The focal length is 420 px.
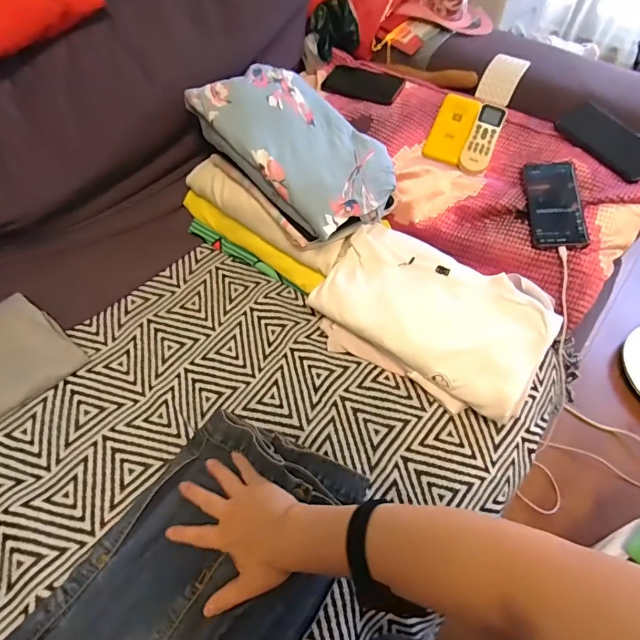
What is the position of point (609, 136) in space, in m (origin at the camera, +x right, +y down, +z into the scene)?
(0.498, -0.315, 0.723)

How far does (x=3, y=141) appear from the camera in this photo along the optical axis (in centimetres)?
58.1

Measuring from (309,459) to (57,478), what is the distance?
13.23 inches

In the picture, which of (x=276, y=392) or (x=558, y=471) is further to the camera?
(x=558, y=471)

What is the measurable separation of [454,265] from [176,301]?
45.4 cm

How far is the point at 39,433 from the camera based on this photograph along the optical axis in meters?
0.579

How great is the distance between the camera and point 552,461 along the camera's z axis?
952 mm

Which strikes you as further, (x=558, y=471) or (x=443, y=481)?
(x=558, y=471)

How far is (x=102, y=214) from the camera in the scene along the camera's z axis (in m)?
0.684

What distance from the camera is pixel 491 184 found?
0.713m

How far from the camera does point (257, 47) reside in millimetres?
726

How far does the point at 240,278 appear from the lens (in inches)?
29.11

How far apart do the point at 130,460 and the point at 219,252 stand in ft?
1.255

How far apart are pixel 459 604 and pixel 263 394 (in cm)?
36.8

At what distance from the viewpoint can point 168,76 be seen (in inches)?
25.91

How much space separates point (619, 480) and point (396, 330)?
29.97 inches

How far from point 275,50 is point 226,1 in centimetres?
11.1

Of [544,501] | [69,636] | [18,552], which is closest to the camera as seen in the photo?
[69,636]

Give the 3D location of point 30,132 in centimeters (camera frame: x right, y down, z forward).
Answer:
(-41.0, -26.6, 59.5)

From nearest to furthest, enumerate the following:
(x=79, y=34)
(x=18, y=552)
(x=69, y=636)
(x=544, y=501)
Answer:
(x=69, y=636) → (x=18, y=552) → (x=79, y=34) → (x=544, y=501)

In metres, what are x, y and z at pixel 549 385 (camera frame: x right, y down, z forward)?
(0.341, 0.098, 0.625)

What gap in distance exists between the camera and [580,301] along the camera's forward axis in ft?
2.055

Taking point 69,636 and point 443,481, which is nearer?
point 69,636
